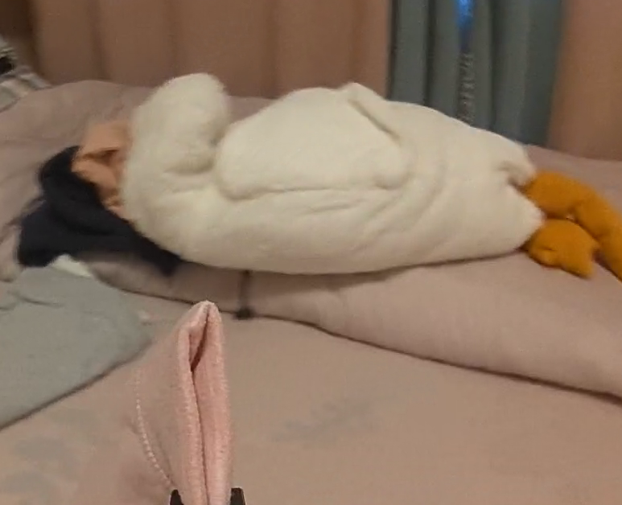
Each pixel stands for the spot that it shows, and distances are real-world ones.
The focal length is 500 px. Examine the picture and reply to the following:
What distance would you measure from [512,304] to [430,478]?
0.787 ft

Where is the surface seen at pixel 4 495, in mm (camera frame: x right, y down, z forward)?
(-278, 214, 350)

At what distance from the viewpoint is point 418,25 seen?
1.104 m

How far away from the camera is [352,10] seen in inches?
45.53

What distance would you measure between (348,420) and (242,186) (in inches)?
10.36

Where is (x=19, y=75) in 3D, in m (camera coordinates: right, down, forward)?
(-0.684, -0.493, 1.051)

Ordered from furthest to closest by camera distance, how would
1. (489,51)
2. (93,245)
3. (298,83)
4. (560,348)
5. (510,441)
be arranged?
(298,83) > (489,51) > (93,245) > (560,348) > (510,441)

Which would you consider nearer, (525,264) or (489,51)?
(525,264)

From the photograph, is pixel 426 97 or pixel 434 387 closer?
pixel 434 387

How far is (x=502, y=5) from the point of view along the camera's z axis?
1042mm

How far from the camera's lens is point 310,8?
1.173 m

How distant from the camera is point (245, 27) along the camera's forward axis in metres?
1.226

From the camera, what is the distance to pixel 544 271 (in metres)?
0.644

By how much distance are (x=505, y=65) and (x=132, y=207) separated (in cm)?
98.7

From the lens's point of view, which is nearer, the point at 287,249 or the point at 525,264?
the point at 287,249

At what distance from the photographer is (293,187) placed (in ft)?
1.702

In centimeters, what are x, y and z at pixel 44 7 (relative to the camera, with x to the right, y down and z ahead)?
(-71.0, -78.4, 120.4)

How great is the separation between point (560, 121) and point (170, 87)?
1.010 m

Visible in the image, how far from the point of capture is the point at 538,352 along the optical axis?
20.79 inches

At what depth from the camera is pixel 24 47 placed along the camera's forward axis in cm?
125.4

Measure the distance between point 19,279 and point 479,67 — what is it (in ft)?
3.511

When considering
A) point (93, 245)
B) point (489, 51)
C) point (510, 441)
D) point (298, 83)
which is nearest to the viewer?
point (510, 441)

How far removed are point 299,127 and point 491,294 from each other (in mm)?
293
